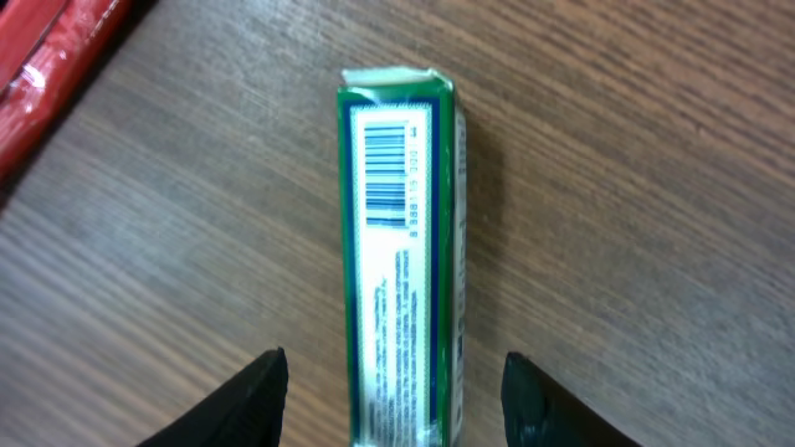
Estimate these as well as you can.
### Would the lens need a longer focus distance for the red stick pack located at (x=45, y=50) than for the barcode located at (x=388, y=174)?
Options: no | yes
yes

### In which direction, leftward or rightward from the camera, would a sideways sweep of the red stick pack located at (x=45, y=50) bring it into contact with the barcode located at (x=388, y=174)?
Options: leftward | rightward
rightward

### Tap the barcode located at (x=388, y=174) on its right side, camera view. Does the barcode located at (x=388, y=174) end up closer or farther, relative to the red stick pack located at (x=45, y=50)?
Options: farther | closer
closer

